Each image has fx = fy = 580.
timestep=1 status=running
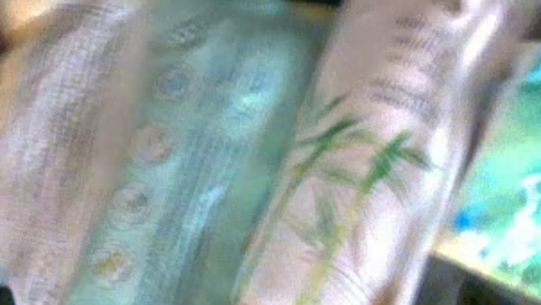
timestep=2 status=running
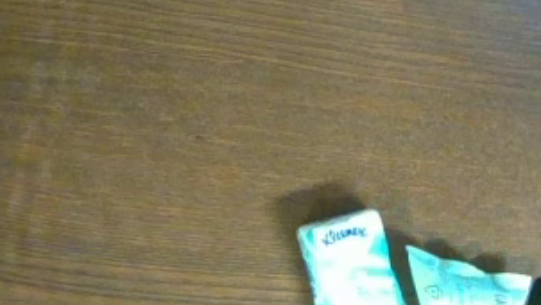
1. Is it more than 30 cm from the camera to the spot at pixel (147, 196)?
Yes
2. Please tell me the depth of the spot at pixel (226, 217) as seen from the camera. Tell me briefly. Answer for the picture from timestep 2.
39.3 cm from the camera.
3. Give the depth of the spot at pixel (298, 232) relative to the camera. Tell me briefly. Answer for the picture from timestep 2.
It's about 38.2 cm away.
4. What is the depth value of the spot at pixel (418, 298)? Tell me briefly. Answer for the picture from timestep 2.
The spot at pixel (418, 298) sits about 39.7 cm away.
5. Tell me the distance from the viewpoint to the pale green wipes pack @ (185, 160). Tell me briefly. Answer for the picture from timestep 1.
Somewhere near 19.5 cm.
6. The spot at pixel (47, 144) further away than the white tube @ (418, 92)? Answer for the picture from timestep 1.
Yes
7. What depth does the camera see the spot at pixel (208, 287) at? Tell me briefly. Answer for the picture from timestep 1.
Somewhere near 18.8 cm.
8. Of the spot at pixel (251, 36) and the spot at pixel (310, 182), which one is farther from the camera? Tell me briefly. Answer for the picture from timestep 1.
Farther: the spot at pixel (251, 36)
